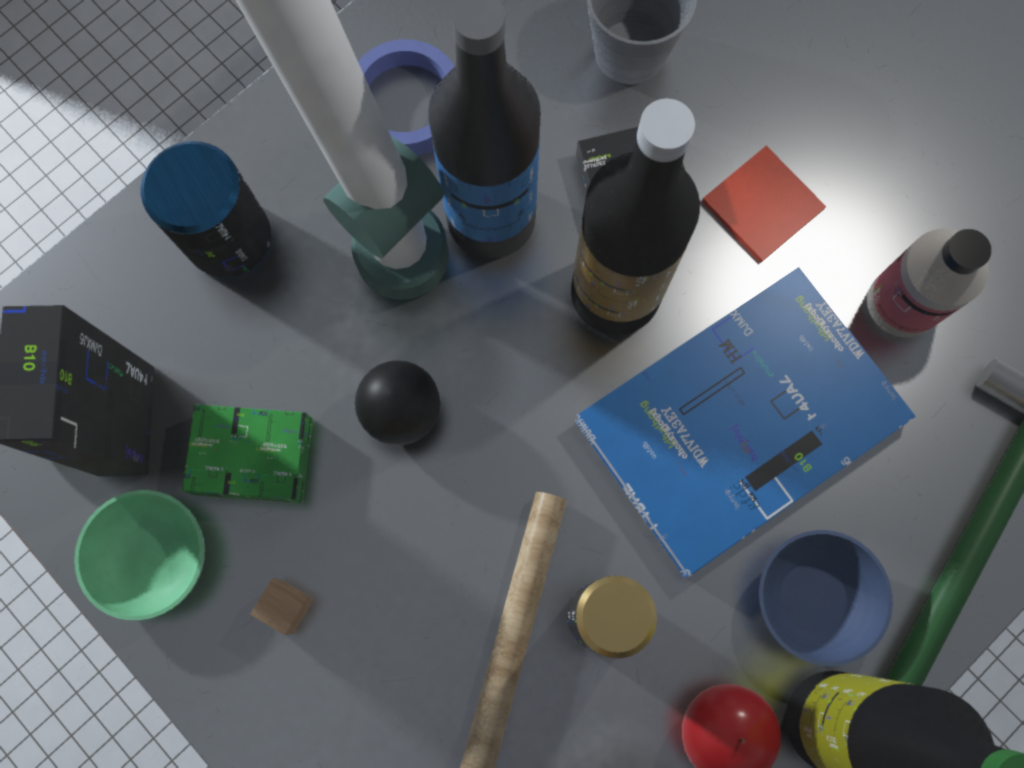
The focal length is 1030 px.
1. What gripper opening do I need for the cube seen at (282, 606), in meters?
about 0.035 m
2. Looking at the picture, what's the actual width of the can seen at (612, 617), in meters?
about 0.056 m
3. How wide does the bowl seen at (139, 555) measure, in meters?
about 0.096 m
4. Quick one: depth of the cube seen at (282, 606), in meters?
about 0.774 m
